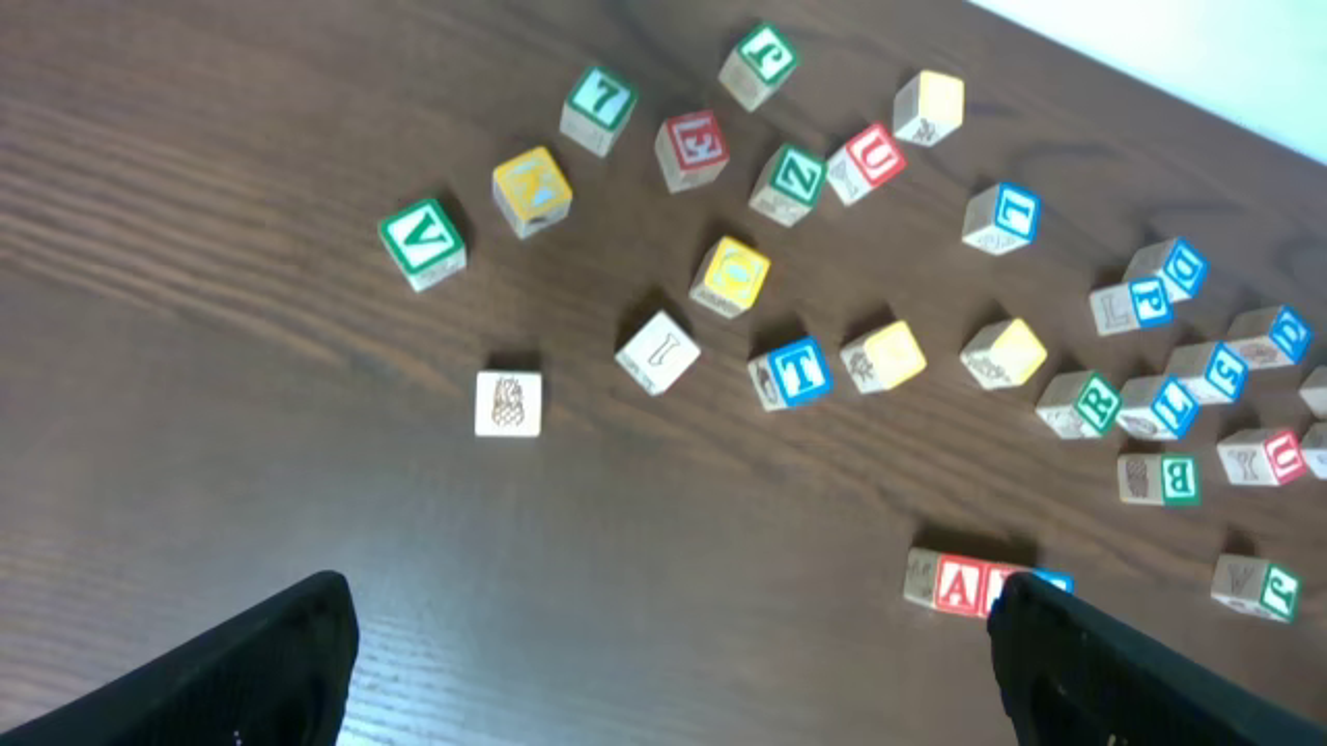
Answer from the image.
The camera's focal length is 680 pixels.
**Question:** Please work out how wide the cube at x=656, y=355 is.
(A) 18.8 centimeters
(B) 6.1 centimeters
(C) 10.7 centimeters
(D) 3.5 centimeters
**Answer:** D

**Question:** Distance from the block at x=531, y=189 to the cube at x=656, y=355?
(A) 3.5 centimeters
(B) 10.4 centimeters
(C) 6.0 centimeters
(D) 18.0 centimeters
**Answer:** B

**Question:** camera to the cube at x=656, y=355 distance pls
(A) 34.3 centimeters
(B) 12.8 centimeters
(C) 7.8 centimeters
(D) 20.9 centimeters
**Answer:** A

